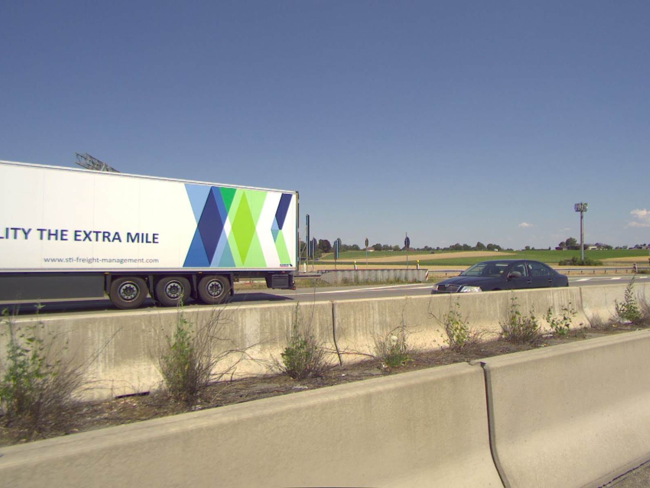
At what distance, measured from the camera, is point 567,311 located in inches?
312

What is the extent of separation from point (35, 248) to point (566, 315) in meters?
13.4

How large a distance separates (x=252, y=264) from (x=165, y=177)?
399cm

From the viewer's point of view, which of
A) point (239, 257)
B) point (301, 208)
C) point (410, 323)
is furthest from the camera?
point (301, 208)

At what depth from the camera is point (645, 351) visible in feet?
10.8

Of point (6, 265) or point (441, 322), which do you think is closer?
point (441, 322)

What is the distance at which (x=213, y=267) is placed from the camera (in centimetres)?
1352

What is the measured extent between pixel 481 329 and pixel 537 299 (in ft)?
5.87

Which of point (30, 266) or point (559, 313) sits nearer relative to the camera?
point (559, 313)

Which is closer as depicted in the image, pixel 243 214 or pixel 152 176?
pixel 152 176

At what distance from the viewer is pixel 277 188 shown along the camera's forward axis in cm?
1484

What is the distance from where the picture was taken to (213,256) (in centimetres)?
1358

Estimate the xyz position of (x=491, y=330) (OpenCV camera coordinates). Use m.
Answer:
(2.78, 1.39, 6.63)

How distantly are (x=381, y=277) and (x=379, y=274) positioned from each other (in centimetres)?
28

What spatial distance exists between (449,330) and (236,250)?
9361 mm

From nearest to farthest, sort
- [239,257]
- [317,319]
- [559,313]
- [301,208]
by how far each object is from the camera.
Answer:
1. [317,319]
2. [559,313]
3. [239,257]
4. [301,208]

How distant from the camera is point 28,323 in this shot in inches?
346

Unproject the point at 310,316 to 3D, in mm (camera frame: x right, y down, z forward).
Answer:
(-189, 892, 5157)

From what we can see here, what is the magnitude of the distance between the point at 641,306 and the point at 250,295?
1235 cm

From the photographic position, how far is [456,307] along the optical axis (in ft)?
21.3

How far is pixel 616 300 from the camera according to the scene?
29.3ft

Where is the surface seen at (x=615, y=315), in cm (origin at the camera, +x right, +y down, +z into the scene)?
(631, 149, 857)

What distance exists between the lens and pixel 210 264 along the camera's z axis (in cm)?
1350
